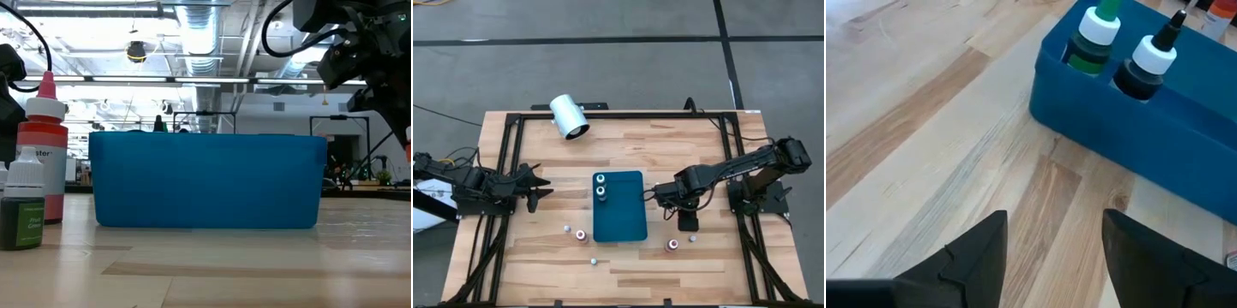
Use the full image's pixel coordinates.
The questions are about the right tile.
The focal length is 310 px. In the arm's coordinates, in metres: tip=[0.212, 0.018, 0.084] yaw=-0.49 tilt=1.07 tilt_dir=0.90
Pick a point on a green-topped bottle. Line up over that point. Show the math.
Green-topped bottle: pixel (1093, 43)
Spot straight below the gripper: (998, 303)
Offset right in the image ≈ 0.038 m
Offset up in the image ≈ 0.154 m
Image right, in the arm's axes = (cos(yaw), sin(yaw)) = (cos(-0.49), sin(-0.49)) = (0.882, -0.471)
Image up, in the arm's axes = (-sin(yaw), cos(yaw)) = (0.471, 0.882)
Move = offset right · image right + offset up · image up = 0.038 · (0.882, -0.471) + 0.154 · (0.471, 0.882) = (0.106, 0.118) m
Target = tip + move = (0.212, 0.018) + (0.106, 0.118) = (0.318, 0.136) m
Length of the move = √(0.106² + 0.118²) = 0.159 m
Lined up to begin with (within 0.02 m)? 0.159 ≥ 0.02, so no
